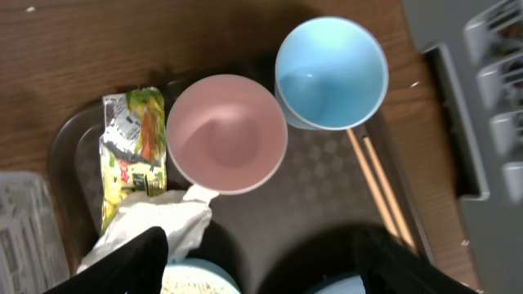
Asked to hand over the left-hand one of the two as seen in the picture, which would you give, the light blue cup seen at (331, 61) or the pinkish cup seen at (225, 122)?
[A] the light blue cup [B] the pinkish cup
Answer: B
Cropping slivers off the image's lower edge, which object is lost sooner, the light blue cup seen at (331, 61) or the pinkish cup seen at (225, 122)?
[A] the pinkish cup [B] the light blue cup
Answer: A
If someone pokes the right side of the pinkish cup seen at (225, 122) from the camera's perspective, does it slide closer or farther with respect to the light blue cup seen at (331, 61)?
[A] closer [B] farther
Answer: B
